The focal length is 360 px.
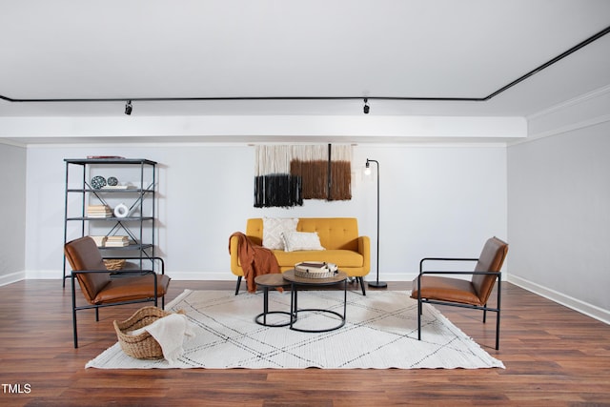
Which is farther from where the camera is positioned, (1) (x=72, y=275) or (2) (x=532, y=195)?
(2) (x=532, y=195)

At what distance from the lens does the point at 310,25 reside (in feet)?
7.74

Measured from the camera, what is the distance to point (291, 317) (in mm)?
3223

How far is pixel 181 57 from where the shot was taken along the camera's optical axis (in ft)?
9.50

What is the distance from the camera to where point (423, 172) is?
539 cm

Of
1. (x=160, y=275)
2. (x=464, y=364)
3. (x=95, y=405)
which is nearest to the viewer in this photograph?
(x=95, y=405)

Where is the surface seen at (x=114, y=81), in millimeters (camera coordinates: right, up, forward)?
(-1813, 1163, 3434)

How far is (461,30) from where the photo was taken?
2404 mm

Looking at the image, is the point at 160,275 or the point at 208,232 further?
the point at 208,232

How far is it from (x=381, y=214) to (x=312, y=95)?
90.8 inches

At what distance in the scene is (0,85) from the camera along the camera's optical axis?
3541 mm

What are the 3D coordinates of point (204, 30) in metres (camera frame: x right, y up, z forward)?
(-0.68, 1.17, 2.44)

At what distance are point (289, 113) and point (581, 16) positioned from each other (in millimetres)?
3129

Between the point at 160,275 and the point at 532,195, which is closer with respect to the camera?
the point at 160,275

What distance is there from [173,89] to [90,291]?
6.74ft

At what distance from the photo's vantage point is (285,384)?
2.28 metres

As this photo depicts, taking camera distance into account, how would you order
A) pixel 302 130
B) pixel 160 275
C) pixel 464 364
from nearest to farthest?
pixel 464 364
pixel 160 275
pixel 302 130

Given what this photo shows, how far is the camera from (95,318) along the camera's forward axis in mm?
3471

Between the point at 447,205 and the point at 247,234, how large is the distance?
2.99m

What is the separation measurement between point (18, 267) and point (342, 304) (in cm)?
480

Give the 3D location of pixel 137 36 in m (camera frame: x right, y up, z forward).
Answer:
(-1.17, 1.17, 2.52)

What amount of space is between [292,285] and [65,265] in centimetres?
380

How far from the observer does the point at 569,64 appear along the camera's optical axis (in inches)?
116
